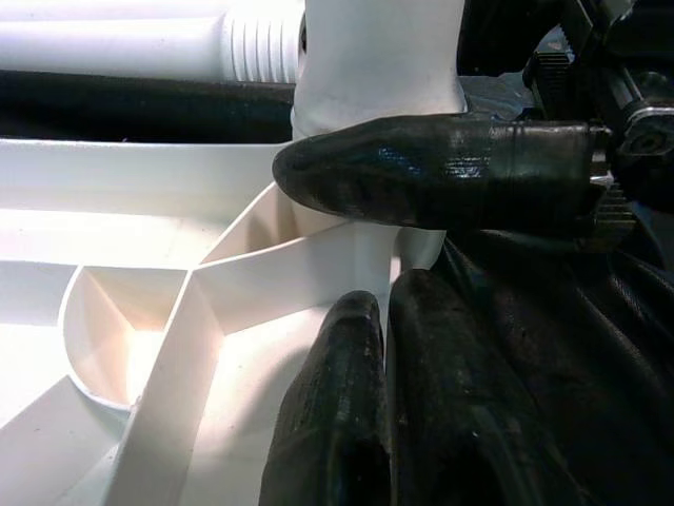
[request] between pixel (336, 94) and pixel (574, 128) which is further from camera
[reply] pixel (336, 94)
[request] Could you check if pixel (171, 17) is closer to the camera than 32cm?
[reply] yep
[request] Camera-wise, pixel (44, 203) or pixel (560, 210), which is closer?
[reply] pixel (560, 210)
[request] Estimate how far from the lens pixel (45, 369) is. No need to be exact.
[reply] 14cm
[request] Could you estimate how far pixel (244, 461) is from the camera? No need to be exact.
[reply] 12cm
